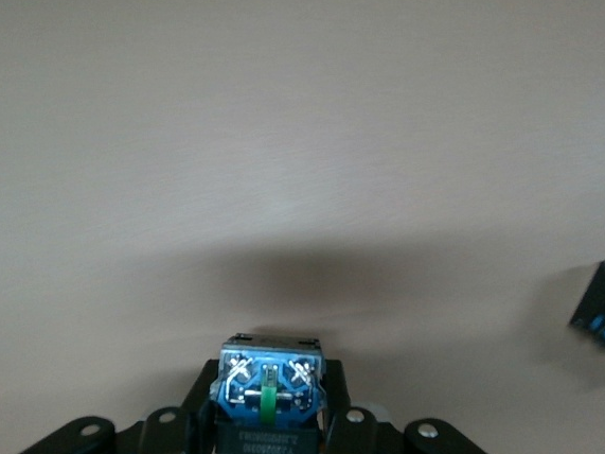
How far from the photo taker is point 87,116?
17.1cm

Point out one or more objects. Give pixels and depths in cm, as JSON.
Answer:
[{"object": "blue-backed switch", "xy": [270, 399], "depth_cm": 13.4}]

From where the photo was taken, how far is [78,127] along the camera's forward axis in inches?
6.71

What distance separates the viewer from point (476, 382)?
17.4 cm

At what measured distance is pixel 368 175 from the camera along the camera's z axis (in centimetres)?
17.3

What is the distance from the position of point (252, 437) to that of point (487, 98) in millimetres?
160

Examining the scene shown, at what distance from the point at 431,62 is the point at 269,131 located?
0.07 m

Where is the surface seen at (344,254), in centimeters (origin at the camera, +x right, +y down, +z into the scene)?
(1.8, 1.1, 17.3)

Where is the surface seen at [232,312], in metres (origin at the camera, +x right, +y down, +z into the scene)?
(-0.029, 0.036, 0.172)

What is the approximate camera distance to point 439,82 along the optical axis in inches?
6.80

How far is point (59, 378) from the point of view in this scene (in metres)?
0.17

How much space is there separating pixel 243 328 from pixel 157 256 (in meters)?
0.05

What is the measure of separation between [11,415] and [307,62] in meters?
0.20

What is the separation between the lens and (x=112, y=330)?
0.17 metres

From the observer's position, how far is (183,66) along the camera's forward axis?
0.561 ft
